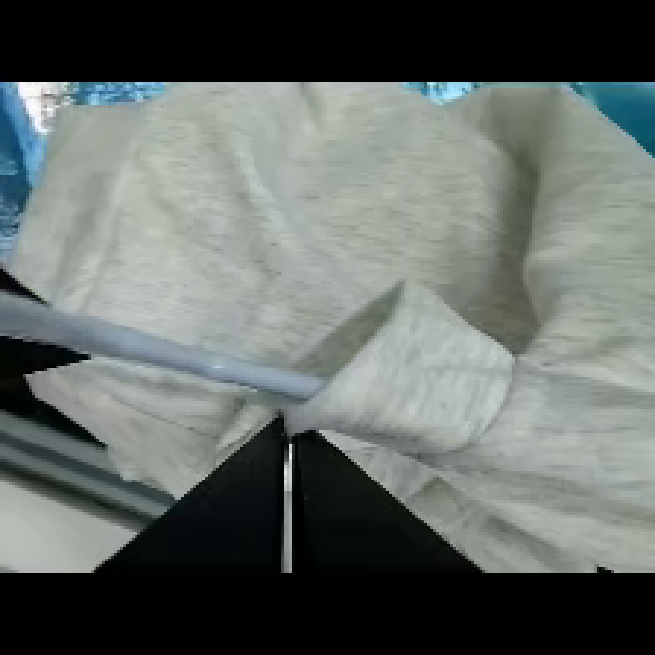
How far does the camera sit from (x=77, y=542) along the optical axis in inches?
18.86

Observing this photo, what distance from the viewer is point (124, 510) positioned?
0.466m

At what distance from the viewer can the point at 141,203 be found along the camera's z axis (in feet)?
1.240

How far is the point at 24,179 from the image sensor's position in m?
0.430

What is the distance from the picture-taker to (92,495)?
467mm

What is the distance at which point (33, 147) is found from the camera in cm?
42.6

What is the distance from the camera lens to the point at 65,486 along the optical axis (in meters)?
0.469

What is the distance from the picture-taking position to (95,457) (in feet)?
1.509

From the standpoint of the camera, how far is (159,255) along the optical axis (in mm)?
379
